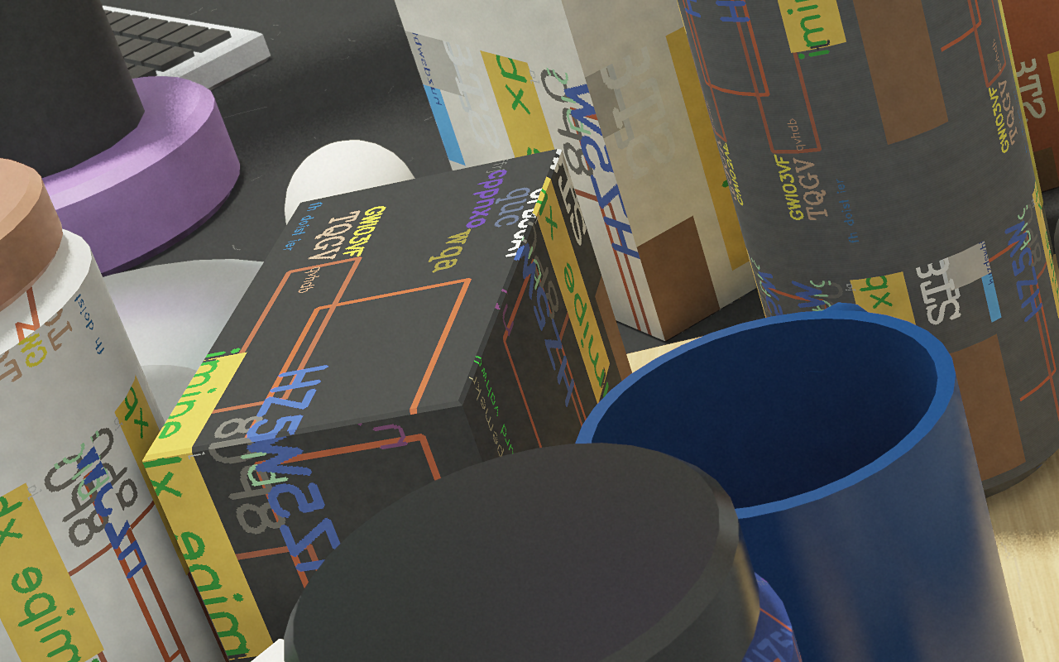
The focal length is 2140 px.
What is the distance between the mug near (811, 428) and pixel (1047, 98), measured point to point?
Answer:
0.209 metres.
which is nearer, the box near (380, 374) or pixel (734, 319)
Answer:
The box near (380, 374).
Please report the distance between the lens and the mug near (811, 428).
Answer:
0.402 metres.
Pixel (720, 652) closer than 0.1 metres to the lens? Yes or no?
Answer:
No.
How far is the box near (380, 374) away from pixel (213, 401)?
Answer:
0.039 metres.
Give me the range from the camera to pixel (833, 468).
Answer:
0.405 metres.
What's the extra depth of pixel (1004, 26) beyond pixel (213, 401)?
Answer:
0.074 metres.
